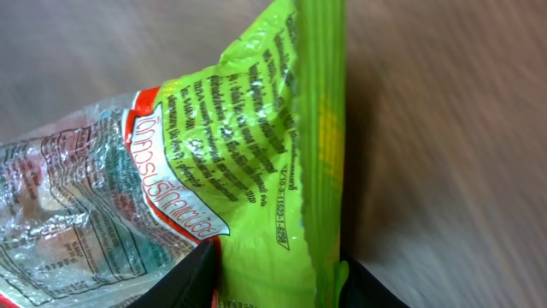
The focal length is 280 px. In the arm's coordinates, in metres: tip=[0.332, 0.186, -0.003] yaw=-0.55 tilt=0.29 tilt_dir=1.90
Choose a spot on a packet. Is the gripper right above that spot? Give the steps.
Packet: at (164, 171)
Where the gripper would land: (270, 254)
Error right in the picture ≈ -0.027 m
Error up in the picture ≈ 0.033 m
Picture right, in the arm's axes = (cos(yaw), sin(yaw)) = (cos(-0.55), sin(-0.55)) = (0.853, -0.523)
Picture up, in the arm's axes = (-sin(yaw), cos(yaw)) = (0.523, 0.853)
Move = error right × picture right + error up × picture up = -0.027 × (0.853, -0.523) + 0.033 × (0.523, 0.853) = (-0.006, 0.042) m
Goal = tip + move = (0.332, 0.186) + (-0.006, 0.042) = (0.326, 0.228) m
Distance to move = √((-0.006)² + 0.042²) = 0.042 m
Lined up (within 0.02 m)? 0.042 ≥ 0.02, so no
